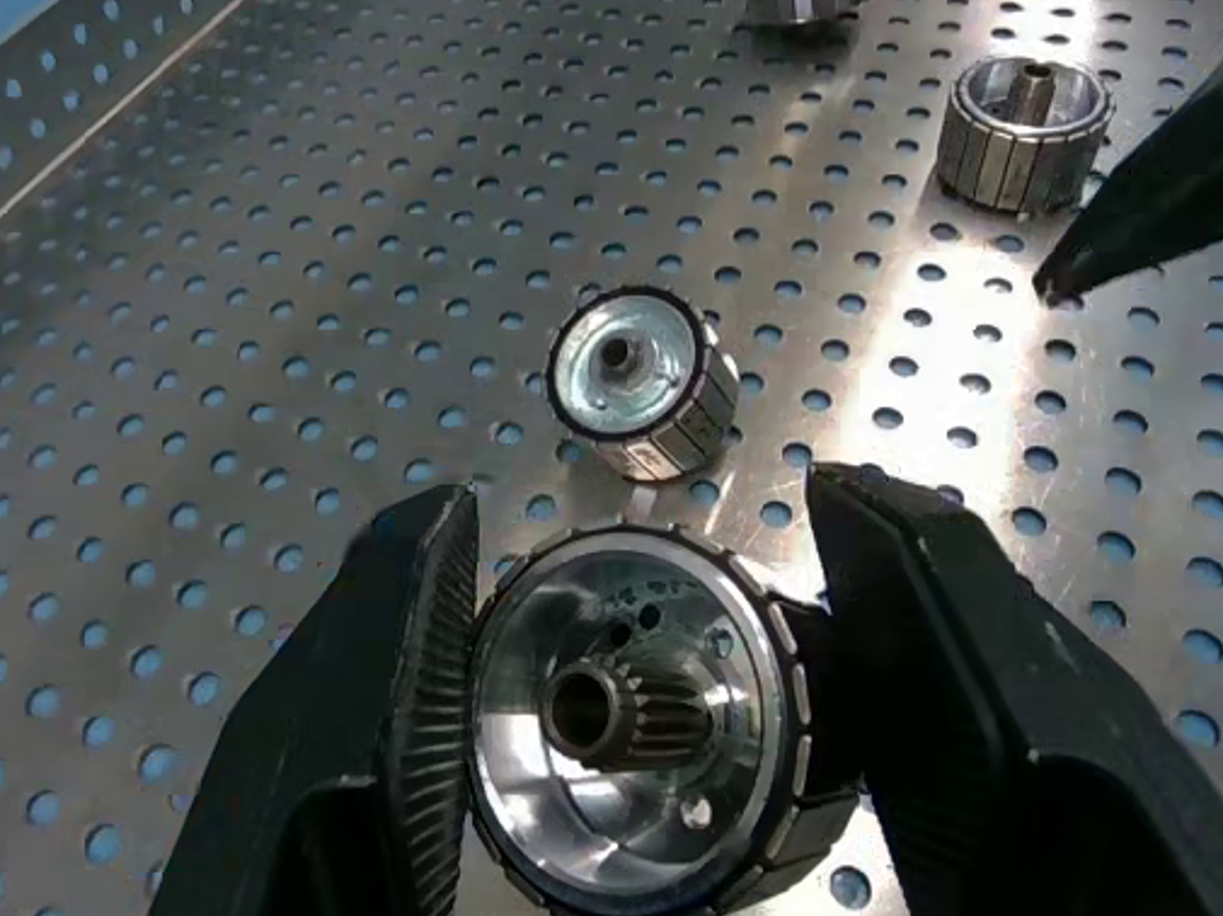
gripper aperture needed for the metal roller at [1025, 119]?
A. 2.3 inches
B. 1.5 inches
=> B
